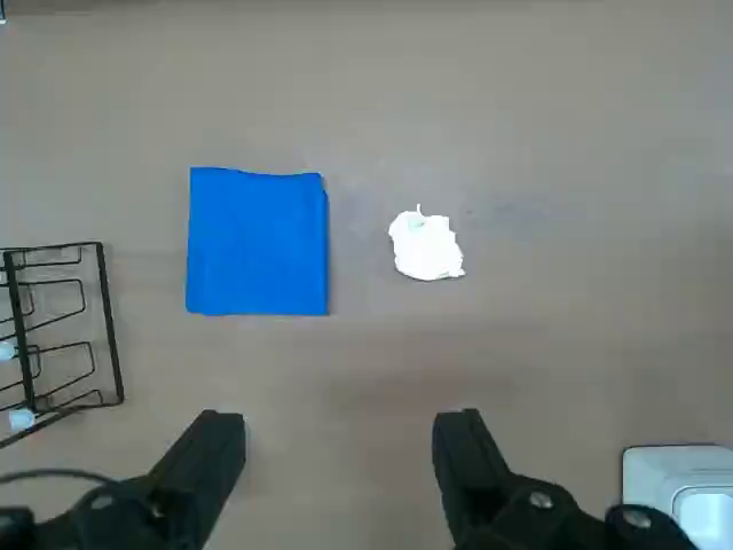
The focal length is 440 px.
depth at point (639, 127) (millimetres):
571
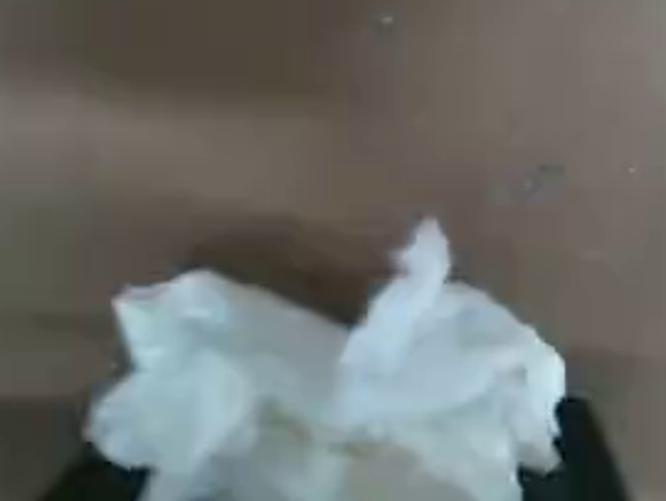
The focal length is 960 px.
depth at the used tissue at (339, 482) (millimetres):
125
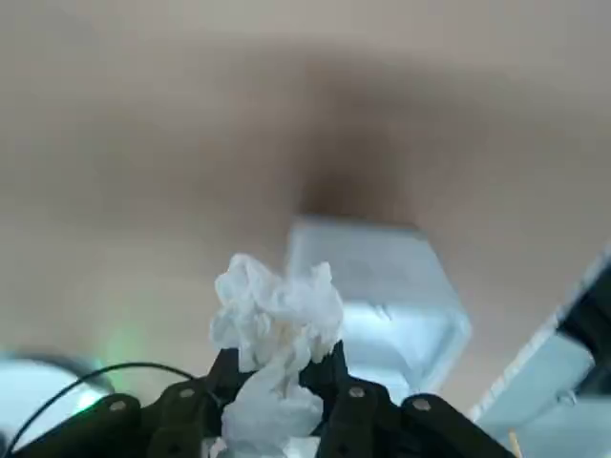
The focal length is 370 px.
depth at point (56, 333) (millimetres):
467
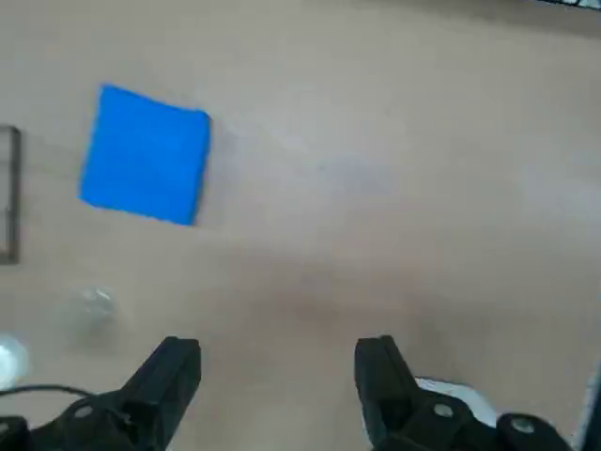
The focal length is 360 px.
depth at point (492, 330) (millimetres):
631
